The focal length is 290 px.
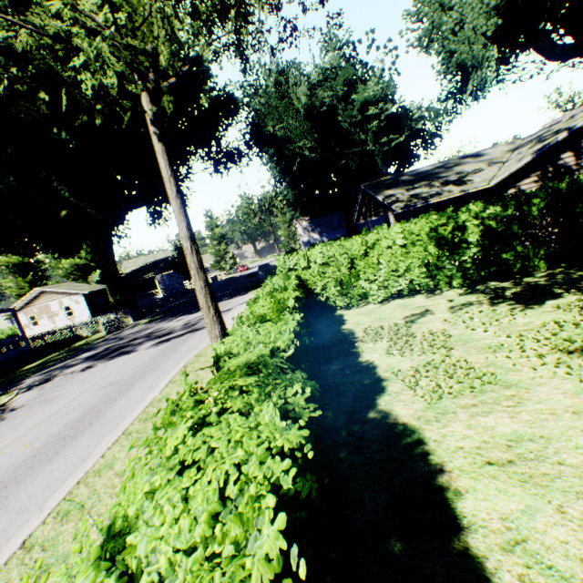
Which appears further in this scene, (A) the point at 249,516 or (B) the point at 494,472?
(B) the point at 494,472

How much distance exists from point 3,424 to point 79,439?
5679 mm

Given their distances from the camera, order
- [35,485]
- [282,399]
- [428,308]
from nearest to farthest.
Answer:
1. [282,399]
2. [35,485]
3. [428,308]

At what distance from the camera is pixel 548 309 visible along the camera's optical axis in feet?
25.0

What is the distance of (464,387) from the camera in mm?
5469

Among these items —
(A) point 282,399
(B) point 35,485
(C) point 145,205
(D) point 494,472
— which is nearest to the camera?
(A) point 282,399

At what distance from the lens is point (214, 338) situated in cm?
1305

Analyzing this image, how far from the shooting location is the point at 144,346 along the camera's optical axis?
55.5 feet

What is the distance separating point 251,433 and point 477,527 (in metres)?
2.93

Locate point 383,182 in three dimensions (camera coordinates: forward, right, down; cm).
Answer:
(1842, 584, -688)

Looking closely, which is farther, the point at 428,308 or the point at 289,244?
the point at 289,244

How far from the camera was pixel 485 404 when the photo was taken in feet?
16.1

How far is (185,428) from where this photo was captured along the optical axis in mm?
2459

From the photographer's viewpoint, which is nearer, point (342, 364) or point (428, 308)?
point (342, 364)

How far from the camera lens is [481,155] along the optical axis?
1791 cm

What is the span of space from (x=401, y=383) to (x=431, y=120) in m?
42.5

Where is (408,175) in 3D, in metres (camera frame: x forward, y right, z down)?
(18.36, 7.37, -7.32)

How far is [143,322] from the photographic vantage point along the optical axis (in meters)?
26.8

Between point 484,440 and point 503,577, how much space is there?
180cm

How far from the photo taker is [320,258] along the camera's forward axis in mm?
12281

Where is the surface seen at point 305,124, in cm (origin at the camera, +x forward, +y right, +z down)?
(3562, 173, -2043)

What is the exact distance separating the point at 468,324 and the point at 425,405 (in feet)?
12.1

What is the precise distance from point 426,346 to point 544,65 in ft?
100
